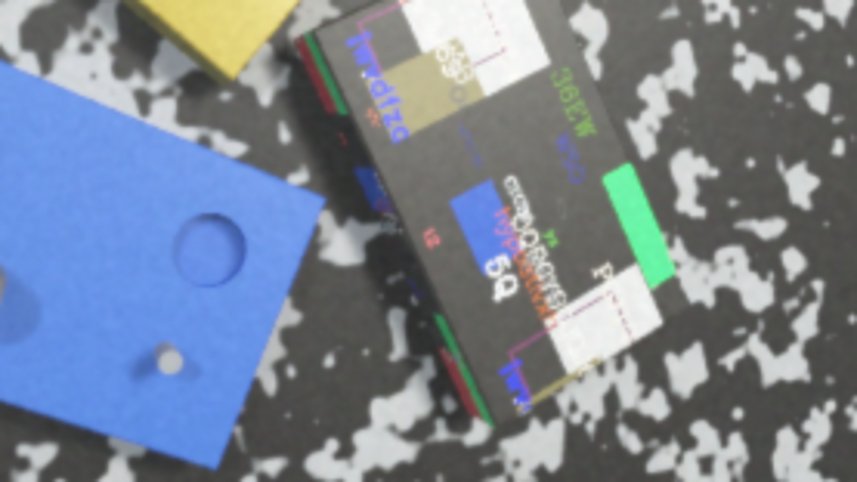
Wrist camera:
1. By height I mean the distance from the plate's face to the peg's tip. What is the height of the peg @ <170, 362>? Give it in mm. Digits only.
10
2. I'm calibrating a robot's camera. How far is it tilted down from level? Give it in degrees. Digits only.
69
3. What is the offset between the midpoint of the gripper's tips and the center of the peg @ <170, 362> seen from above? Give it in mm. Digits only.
35
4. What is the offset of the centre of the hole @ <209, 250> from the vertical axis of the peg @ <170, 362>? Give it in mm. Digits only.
20
